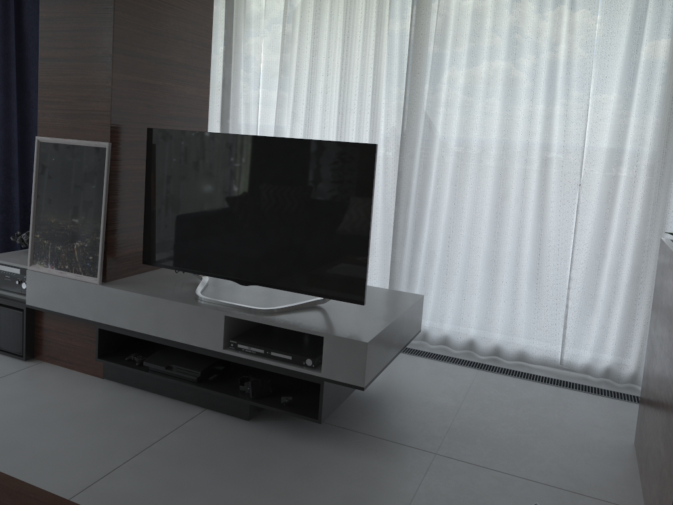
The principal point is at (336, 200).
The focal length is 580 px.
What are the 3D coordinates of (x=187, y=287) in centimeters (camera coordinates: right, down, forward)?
(-75, 44, 294)

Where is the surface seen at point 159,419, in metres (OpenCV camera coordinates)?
(-0.79, 0.98, 2.60)

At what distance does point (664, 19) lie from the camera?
10.4 ft

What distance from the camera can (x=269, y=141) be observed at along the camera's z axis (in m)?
2.66

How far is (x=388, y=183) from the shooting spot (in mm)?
3866

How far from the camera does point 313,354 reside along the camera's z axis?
2475mm

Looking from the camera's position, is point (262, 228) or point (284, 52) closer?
point (262, 228)

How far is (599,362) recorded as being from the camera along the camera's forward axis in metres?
3.39

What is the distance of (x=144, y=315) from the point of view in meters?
2.76

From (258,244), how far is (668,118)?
7.54ft

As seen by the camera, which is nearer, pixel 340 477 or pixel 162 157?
pixel 340 477

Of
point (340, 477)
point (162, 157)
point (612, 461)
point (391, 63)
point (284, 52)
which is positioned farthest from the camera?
point (284, 52)

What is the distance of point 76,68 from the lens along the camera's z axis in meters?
2.89

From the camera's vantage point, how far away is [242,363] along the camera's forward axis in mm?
2557

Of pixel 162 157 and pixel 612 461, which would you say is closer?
pixel 612 461

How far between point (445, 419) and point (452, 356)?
2.88ft

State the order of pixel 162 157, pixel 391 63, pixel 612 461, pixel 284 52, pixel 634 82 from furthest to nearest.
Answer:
pixel 284 52
pixel 391 63
pixel 634 82
pixel 162 157
pixel 612 461

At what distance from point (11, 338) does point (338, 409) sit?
182 centimetres

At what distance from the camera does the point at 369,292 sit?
3077 millimetres

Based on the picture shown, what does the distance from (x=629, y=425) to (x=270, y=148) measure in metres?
2.22

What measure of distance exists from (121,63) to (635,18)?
2724 millimetres

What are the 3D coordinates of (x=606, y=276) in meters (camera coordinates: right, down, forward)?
(1.57, 0.44, 3.38)

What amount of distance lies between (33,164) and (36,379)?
1984mm
